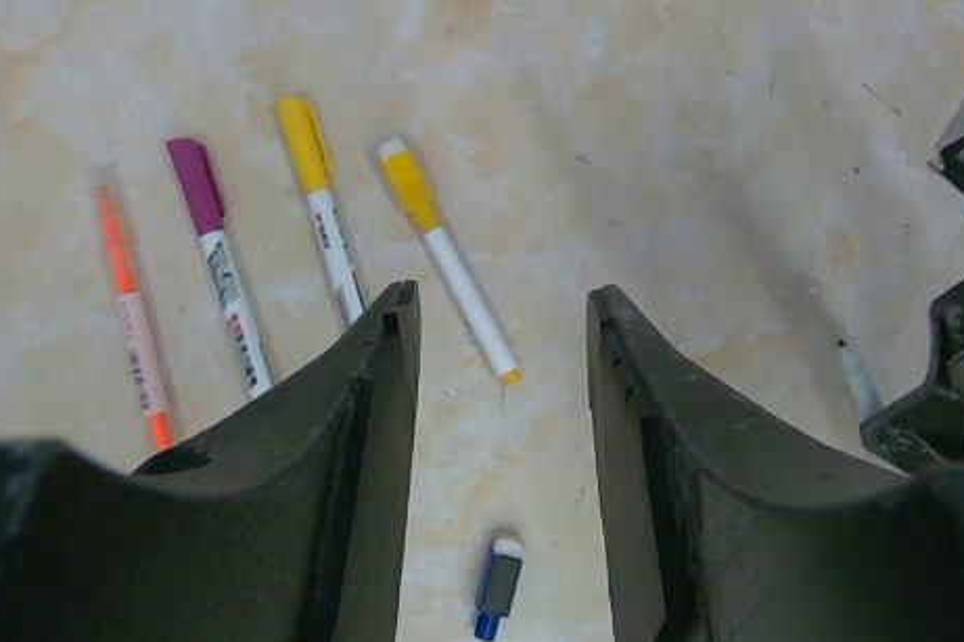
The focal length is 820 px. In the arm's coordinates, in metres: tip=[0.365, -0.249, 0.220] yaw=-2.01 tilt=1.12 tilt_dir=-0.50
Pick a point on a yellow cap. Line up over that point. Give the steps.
Yellow cap: at (297, 118)
Where the gripper would land: (456, 364)
Offset right in the picture ≈ -0.069 m
Offset up in the picture ≈ 0.099 m
Picture right, in the arm's axes = (cos(yaw), sin(yaw)) = (cos(-2.01), sin(-2.01)) = (-0.425, -0.905)
Picture up, in the arm's axes = (-sin(yaw), cos(yaw)) = (0.905, -0.425)
Move = offset right × picture right + offset up × picture up = -0.069 × (-0.425, -0.905) + 0.099 × (0.905, -0.425) = (0.119, 0.020) m
Target = tip + move = (0.365, -0.249) + (0.119, 0.020) = (0.484, -0.229) m
Length of the move = √(0.119² + 0.020²) = 0.121 m
Lined up already (within 0.02 m)? 0.121 ≥ 0.02, so no
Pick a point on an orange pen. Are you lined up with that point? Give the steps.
Orange pen: at (141, 346)
Where the gripper would land: (456, 364)
Offset right in the picture ≈ -0.125 m
Offset up in the picture ≈ 0.004 m
Picture right, in the arm's axes = (cos(yaw), sin(yaw)) = (cos(-2.01), sin(-2.01)) = (-0.425, -0.905)
Picture up, in the arm's axes = (-sin(yaw), cos(yaw)) = (0.905, -0.425)
Move = offset right × picture right + offset up × picture up = -0.125 × (-0.425, -0.905) + 0.004 × (0.905, -0.425) = (0.057, 0.111) m
Target = tip + move = (0.365, -0.249) + (0.057, 0.111) = (0.422, -0.138) m
Length of the move = √(0.057² + 0.111²) = 0.125 m
Lined up (within 0.02 m)? 0.125 ≥ 0.02, so no
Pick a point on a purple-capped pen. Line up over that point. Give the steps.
Purple-capped pen: at (191, 159)
Where the gripper would land: (456, 364)
Offset right in the picture ≈ -0.110 m
Offset up in the picture ≈ 0.080 m
Picture right, in the arm's axes = (cos(yaw), sin(yaw)) = (cos(-2.01), sin(-2.01)) = (-0.425, -0.905)
Picture up, in the arm's axes = (-sin(yaw), cos(yaw)) = (0.905, -0.425)
Move = offset right × picture right + offset up × picture up = -0.110 × (-0.425, -0.905) + 0.080 × (0.905, -0.425) = (0.119, 0.066) m
Target = tip + move = (0.365, -0.249) + (0.119, 0.066) = (0.484, -0.183) m
Length of the move = √(0.119² + 0.066²) = 0.136 m
Lined up already (within 0.02 m)? 0.136 ≥ 0.02, so no
